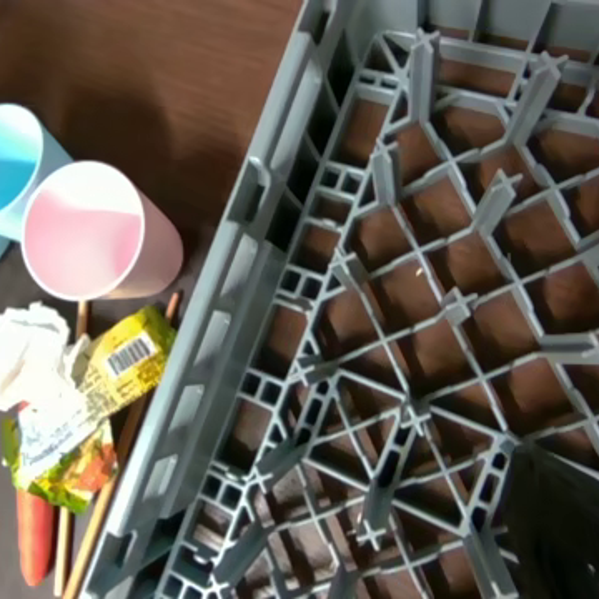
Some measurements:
### Question for the scene: gripper goes 10 centimeters ahead in its facing direction — is the pink cup located at (103, 243) still beyond it? Yes or no?
yes

### lateral delta fingertips to the pink cup located at (103, 243)
(in centimetres)
left by 7.9 centimeters

### Is the gripper going to be short of the light-blue cup located at (4, 152) even after moving 12 centimeters in the direction it points? Yes or no?
yes

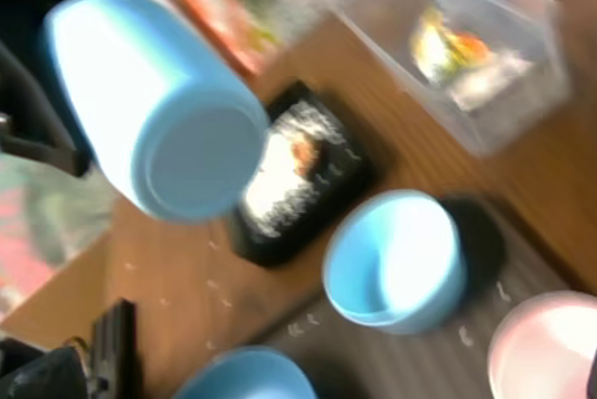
### Question for the scene: gripper goes 50 centimeters ahead in its facing direction — is the small light-blue bowl located at (394, 263) still beyond it? Yes or no?
no

### lateral delta fingertips to the pale pink cup located at (552, 331)
(in centimetres)
right by 11.7 centimeters

### Is the gripper going to be short of the pale pink cup located at (552, 331) even after moving 29 centimeters in the direction it points? Yes or no?
no

